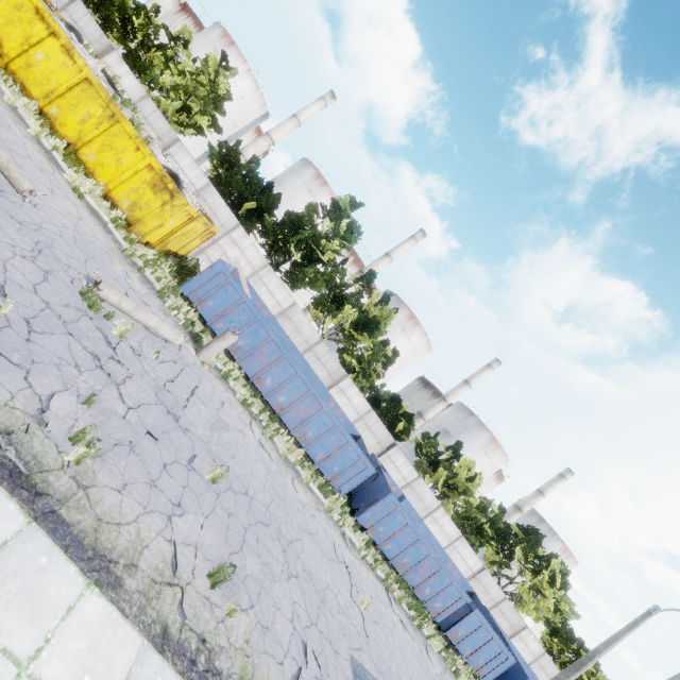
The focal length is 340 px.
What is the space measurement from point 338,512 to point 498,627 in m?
17.1

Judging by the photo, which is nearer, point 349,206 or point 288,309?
point 288,309

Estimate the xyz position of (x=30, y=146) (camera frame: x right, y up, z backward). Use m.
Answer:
(-9.54, 5.97, -10.48)

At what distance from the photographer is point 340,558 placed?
11.6m

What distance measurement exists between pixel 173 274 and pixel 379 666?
52.4ft

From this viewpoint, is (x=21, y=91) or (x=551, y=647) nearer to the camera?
(x=21, y=91)

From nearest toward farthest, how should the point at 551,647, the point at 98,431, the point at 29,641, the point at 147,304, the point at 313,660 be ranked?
the point at 29,641, the point at 98,431, the point at 313,660, the point at 147,304, the point at 551,647

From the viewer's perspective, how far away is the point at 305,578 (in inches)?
343

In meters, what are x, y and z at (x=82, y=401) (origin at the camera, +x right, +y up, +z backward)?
(-4.39, -1.04, -5.79)

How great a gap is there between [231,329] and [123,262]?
4031mm

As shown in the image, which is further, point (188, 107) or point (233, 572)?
point (188, 107)

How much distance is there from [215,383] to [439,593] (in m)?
15.2

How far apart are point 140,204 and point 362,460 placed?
562 inches

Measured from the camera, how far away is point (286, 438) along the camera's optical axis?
1459 centimetres

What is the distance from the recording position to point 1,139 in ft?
29.9

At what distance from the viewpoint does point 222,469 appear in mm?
8359

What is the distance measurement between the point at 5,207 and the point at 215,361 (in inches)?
279

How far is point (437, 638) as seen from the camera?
585 inches

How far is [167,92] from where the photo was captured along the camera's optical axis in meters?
25.8

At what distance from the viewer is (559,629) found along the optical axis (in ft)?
98.4

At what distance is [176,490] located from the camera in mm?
6492

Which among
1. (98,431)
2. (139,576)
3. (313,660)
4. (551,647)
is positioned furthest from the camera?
(551,647)

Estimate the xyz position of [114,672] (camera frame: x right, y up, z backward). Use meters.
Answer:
(-2.47, -3.64, -3.72)
